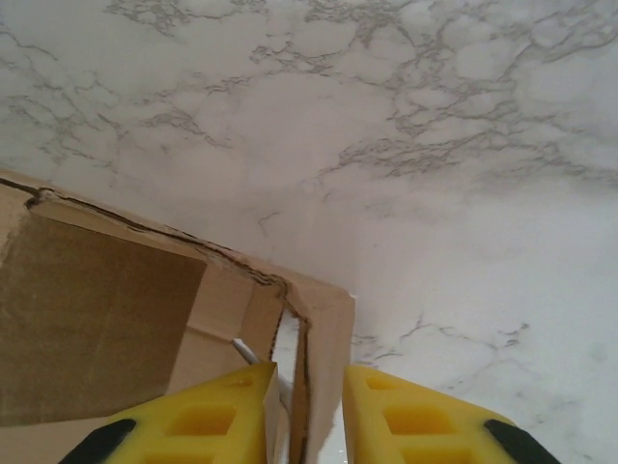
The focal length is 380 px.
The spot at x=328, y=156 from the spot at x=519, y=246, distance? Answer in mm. 118 mm.
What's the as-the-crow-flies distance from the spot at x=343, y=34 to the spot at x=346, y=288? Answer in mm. 154 mm.
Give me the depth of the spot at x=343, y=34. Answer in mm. 231 mm.
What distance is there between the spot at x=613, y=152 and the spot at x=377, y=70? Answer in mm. 135 mm.
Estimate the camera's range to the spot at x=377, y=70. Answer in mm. 226 mm.
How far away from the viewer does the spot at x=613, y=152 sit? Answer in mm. 199 mm.
